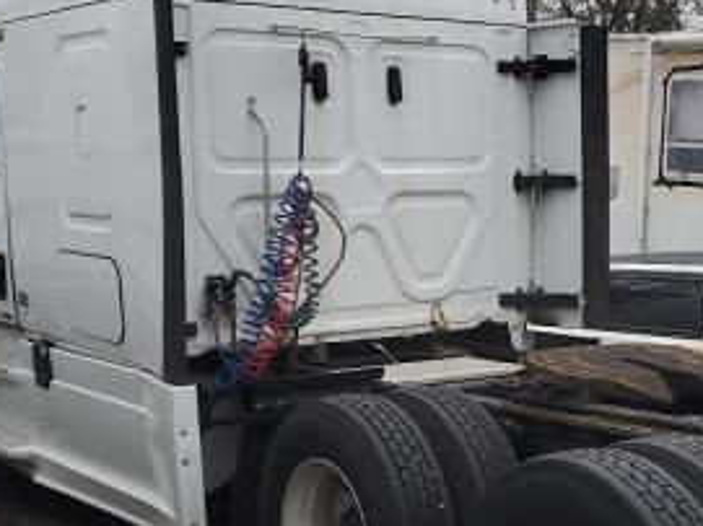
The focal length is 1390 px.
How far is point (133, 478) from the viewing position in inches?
236

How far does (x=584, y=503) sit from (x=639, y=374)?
1.39 metres

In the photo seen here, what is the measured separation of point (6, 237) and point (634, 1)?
16.7m

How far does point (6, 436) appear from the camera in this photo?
292 inches

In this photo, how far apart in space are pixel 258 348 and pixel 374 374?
56cm

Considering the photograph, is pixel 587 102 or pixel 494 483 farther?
pixel 587 102

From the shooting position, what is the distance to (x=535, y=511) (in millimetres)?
3869

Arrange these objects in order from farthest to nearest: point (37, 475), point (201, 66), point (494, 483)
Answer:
point (37, 475)
point (201, 66)
point (494, 483)

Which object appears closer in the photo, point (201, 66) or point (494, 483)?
point (494, 483)

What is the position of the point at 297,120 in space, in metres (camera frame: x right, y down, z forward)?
(-0.22, -0.60, 5.95)

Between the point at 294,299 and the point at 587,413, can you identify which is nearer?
the point at 587,413

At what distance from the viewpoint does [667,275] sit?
7713 millimetres

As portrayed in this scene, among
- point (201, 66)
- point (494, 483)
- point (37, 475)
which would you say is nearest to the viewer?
point (494, 483)

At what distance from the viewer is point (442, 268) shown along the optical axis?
21.0 feet

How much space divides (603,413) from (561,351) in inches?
25.7

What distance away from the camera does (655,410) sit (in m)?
5.01

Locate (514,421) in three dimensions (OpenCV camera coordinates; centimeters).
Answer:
(59, 57, 497)

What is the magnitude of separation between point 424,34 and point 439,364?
58.6 inches

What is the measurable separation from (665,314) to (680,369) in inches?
102

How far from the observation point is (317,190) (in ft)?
19.8

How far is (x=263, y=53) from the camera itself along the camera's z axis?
230 inches

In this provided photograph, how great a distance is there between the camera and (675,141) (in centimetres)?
1076

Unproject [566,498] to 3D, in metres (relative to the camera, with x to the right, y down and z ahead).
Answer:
(0.59, 0.65, 3.75)
